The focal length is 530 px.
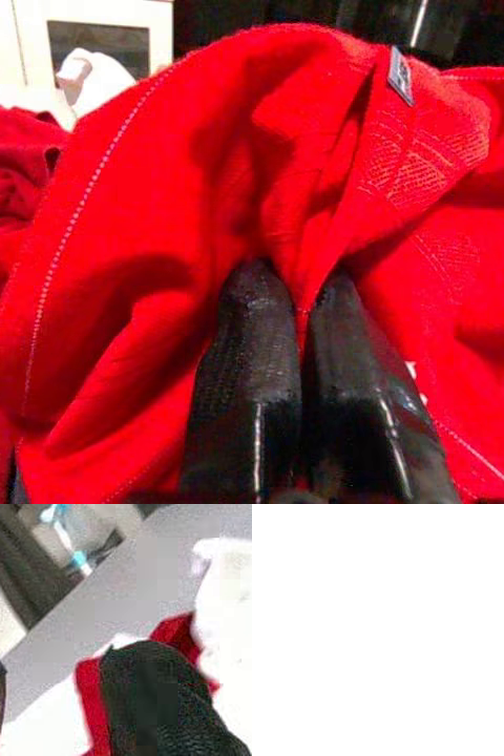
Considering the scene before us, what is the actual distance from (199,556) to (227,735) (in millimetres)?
394

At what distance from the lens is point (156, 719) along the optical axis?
0.08m

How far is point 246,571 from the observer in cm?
46.8

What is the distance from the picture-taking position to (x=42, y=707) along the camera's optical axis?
1.920 feet

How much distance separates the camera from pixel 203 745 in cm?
7.1

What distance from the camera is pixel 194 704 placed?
0.262 feet

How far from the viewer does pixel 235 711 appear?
34.8cm

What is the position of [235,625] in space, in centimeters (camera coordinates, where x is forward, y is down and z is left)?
(42.1, -0.4, -7.9)

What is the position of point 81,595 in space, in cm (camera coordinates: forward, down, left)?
(89.1, -5.8, 7.6)

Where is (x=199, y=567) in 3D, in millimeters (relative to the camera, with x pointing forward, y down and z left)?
(456, -52, -58)

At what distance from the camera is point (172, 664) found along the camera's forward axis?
94mm

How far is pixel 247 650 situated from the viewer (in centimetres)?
39.5

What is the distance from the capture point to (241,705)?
1.146 feet
